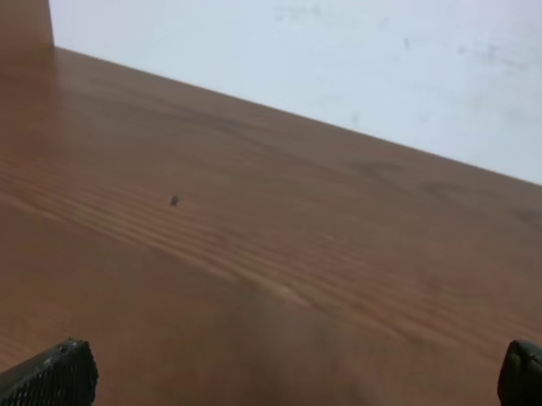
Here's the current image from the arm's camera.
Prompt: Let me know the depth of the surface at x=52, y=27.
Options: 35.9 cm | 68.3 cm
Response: 68.3 cm

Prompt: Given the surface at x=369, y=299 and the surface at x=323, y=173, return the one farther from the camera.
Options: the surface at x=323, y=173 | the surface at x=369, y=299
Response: the surface at x=323, y=173

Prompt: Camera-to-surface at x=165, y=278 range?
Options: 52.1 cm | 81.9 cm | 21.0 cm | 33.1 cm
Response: 33.1 cm

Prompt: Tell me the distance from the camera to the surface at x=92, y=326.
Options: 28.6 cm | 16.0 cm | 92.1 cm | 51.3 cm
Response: 28.6 cm

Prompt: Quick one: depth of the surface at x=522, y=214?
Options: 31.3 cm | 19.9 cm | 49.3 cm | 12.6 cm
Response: 49.3 cm

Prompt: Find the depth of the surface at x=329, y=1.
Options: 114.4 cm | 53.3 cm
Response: 53.3 cm

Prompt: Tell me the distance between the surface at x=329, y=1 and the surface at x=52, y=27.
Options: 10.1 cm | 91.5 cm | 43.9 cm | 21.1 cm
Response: 43.9 cm

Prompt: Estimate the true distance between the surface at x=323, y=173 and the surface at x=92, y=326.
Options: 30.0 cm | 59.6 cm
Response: 30.0 cm

